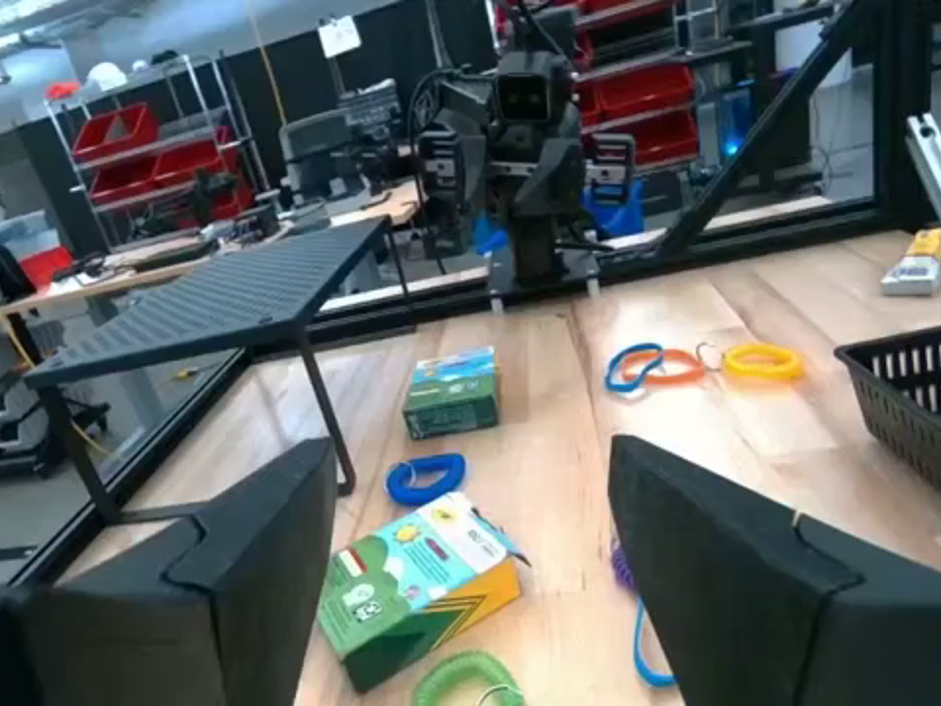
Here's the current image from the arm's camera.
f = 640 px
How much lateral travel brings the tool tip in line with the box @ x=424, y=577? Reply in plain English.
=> The side offset from the fingertips to the box @ x=424, y=577 works out to 0.8 cm to the left.
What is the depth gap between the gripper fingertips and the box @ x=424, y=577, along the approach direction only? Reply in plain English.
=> Along the tool axis, the box @ x=424, y=577 sits beyond the tool tip by 16.4 cm.
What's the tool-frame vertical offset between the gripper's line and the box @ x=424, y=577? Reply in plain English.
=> Aligning the fingers with the box @ x=424, y=577, as seen in the wrist camera, takes a vertical move of 15.5 cm down.
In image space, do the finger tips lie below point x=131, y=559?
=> No.
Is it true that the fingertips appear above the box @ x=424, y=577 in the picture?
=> Yes.
